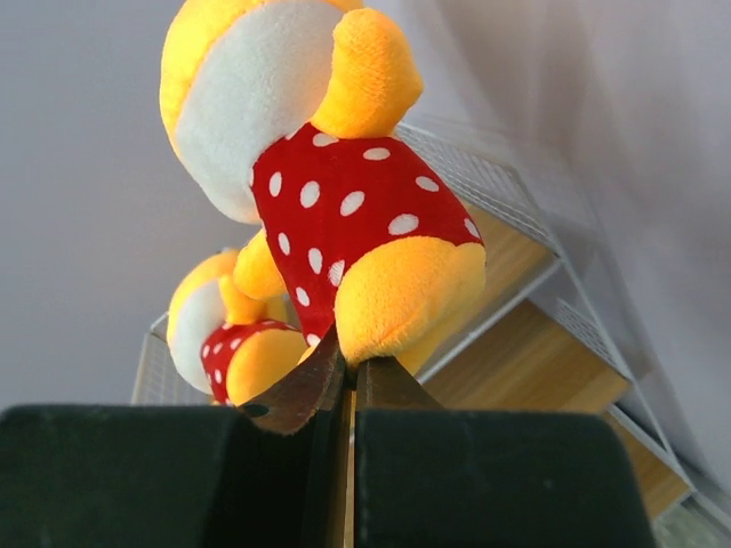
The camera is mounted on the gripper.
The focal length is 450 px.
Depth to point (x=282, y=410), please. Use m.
0.074

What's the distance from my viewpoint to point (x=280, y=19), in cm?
14.4

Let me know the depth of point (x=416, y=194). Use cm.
12.7

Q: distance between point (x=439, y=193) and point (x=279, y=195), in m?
0.053

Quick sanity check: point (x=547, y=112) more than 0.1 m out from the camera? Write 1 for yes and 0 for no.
1

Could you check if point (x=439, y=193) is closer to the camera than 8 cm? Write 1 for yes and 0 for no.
0

